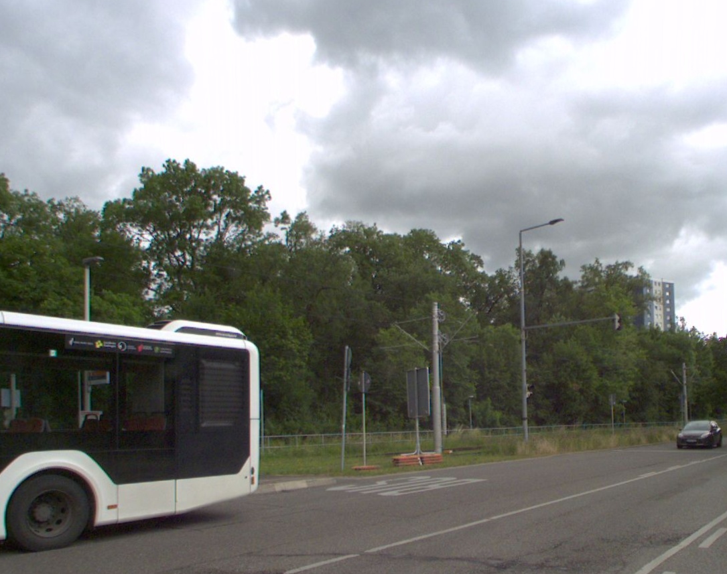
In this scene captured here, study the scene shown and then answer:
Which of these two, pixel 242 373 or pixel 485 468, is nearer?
pixel 242 373

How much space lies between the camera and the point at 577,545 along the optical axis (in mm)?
7277

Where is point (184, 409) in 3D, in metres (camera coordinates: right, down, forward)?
(-2.59, 1.83, 9.94)

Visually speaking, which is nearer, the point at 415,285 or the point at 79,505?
the point at 79,505

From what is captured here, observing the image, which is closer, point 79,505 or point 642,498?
point 79,505

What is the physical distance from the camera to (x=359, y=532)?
8793 millimetres

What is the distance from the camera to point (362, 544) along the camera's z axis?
25.5 ft

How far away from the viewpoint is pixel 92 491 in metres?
8.85

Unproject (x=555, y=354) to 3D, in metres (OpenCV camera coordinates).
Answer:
(23.65, 7.98, 76.93)

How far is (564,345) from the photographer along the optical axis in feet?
223

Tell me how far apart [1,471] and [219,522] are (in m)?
3.42

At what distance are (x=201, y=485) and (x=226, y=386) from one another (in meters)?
1.59

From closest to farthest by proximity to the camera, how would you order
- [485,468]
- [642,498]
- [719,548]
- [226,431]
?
[719,548]
[226,431]
[642,498]
[485,468]

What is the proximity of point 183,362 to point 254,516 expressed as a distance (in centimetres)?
280

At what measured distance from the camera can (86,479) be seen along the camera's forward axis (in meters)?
8.66

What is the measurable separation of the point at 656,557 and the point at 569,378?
6286 centimetres

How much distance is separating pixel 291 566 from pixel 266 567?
0.26 m

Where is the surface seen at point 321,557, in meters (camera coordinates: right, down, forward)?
(-0.47, 3.02, 7.12)

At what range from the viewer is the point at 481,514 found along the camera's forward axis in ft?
33.0

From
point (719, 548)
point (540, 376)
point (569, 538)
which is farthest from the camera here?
point (540, 376)

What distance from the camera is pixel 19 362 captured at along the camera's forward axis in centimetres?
1036

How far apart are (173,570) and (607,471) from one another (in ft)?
47.4

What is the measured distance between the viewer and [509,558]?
21.8ft
